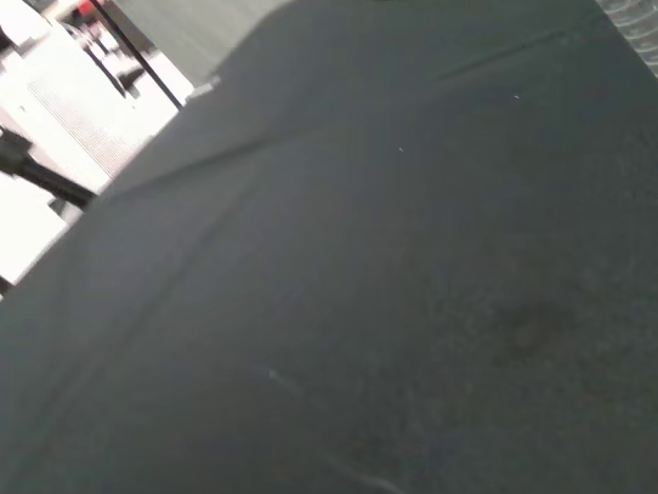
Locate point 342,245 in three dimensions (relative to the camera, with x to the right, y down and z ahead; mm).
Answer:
(7, -1, 349)

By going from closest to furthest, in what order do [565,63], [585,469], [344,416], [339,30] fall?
1. [585,469]
2. [344,416]
3. [565,63]
4. [339,30]

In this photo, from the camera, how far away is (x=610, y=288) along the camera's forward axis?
22.8 cm

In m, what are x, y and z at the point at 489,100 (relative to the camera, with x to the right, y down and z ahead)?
(0.081, -0.075, 0.376)

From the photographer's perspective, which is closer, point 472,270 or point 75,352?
point 472,270

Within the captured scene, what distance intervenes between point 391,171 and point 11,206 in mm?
2523

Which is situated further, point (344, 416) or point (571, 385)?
point (344, 416)

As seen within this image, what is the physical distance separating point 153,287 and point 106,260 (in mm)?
108

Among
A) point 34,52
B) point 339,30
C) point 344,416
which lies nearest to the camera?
point 344,416

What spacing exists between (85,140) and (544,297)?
2577 mm

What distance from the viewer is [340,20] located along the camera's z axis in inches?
26.47

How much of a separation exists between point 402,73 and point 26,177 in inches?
16.16

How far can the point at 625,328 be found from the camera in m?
0.212

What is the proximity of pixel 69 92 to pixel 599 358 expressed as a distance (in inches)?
102.90

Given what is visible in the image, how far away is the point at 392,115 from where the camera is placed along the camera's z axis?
0.434 metres

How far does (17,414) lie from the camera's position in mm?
424

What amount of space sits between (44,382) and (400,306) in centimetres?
25.1

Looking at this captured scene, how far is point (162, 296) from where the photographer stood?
43.1 cm

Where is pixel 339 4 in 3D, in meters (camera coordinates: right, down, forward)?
(0.010, -0.233, 0.718)

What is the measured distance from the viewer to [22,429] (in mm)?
405

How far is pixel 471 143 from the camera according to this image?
0.351 metres

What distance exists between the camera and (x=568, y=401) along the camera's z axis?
8.03 inches
